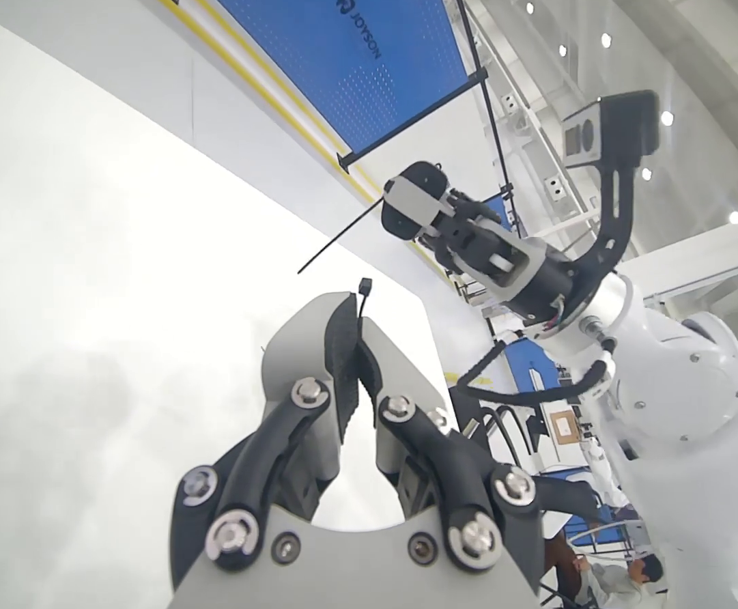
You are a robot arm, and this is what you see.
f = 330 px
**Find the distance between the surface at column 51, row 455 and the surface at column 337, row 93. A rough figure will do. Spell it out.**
Two thousand three hundred eighty-four millimetres

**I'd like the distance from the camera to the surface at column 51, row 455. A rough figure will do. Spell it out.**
One hundred fifty-three millimetres

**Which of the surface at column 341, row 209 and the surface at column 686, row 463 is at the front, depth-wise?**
The surface at column 686, row 463

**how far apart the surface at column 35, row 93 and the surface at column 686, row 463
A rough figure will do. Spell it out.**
Five hundred twenty-two millimetres

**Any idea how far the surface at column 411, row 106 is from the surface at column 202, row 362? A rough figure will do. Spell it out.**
Two thousand five hundred three millimetres

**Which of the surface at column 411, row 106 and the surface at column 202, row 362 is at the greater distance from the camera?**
The surface at column 411, row 106

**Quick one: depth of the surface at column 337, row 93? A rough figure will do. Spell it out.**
Two thousand seventy-three millimetres

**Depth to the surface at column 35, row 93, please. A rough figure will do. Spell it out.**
Two hundred nine millimetres

